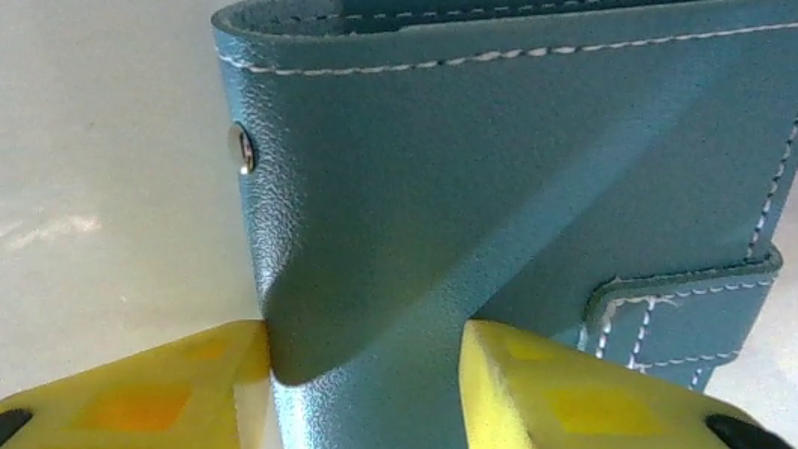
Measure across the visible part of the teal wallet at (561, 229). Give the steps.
Real size ≈ 8.2 cm
Edge pixels: (253, 256), (780, 210)
Size in pixels = sqrt((780 - 253)^2 + (256 - 210)^2) = 529 px
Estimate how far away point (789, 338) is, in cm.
13.5
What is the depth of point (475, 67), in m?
0.07
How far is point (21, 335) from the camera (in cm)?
9.3
